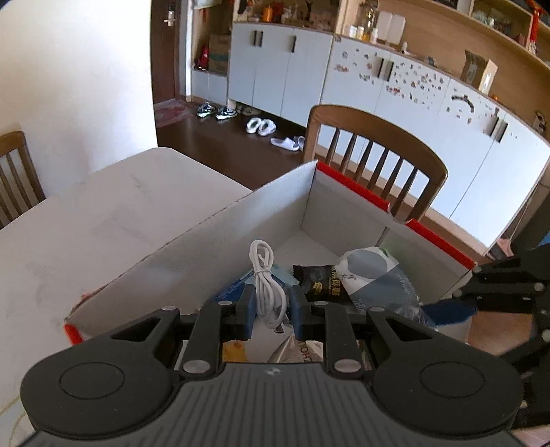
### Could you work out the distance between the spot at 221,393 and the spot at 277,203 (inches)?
8.4 in

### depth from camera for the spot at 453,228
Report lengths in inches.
60.8 in

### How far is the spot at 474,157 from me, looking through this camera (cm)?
120.8 cm

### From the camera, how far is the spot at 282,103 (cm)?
196.7 cm

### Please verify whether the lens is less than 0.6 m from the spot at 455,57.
nope

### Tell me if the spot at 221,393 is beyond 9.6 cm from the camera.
nope

